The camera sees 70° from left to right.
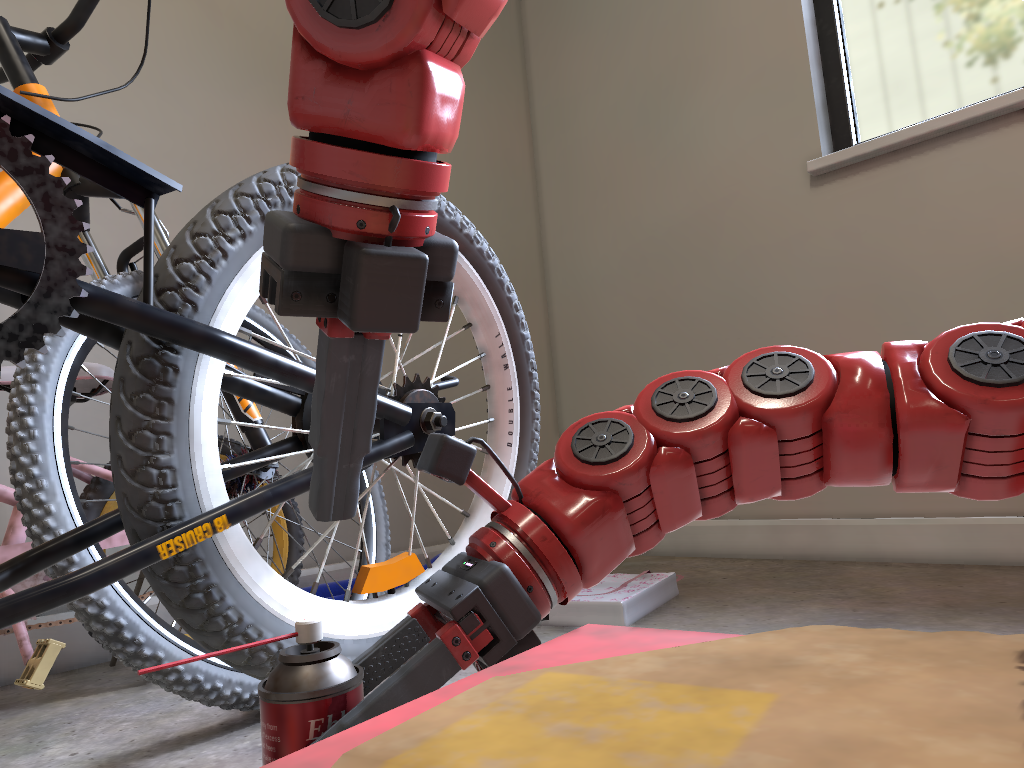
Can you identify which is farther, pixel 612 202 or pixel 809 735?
pixel 612 202

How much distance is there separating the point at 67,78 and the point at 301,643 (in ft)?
4.89

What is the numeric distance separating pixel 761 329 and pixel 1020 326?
5.090ft

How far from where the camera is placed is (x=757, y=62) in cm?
194.3

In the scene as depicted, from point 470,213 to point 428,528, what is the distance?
950mm

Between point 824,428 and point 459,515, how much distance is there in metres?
1.66

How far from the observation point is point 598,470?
42.6cm

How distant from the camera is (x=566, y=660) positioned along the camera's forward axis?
0.665ft

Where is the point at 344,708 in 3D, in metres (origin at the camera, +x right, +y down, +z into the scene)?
(-0.085, 0.165, 0.370)

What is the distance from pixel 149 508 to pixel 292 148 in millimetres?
280

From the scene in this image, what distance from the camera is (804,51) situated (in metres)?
1.86

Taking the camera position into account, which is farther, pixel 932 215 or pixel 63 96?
pixel 932 215

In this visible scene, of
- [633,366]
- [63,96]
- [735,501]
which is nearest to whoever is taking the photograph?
[735,501]

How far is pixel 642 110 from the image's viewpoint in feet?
7.18

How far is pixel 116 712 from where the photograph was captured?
1.01m

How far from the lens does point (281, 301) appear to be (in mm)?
308

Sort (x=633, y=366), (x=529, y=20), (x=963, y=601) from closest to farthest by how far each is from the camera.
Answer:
(x=963, y=601) < (x=633, y=366) < (x=529, y=20)

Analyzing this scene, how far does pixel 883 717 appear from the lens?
0.13 meters

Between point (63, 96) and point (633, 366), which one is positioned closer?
point (63, 96)

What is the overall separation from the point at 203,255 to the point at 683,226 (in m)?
1.77

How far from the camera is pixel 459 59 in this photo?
32.6 cm

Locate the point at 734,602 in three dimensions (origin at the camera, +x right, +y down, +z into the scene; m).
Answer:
(0.424, 0.416, 1.390)

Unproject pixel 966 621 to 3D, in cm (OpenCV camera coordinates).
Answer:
(69.5, 36.3, 111.5)
